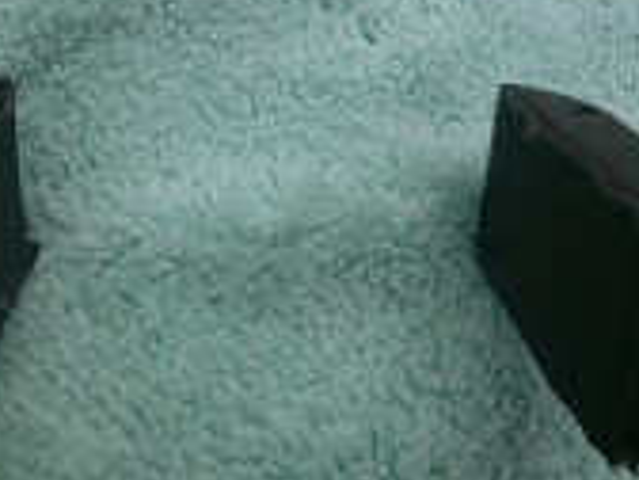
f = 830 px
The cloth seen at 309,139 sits 103 mm from the camera.
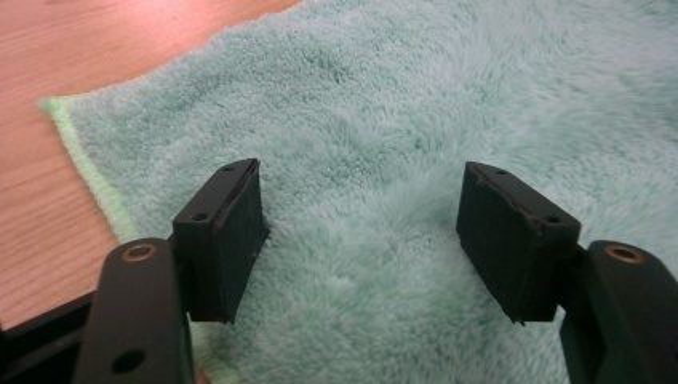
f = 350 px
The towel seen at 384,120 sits 113 mm from the camera.
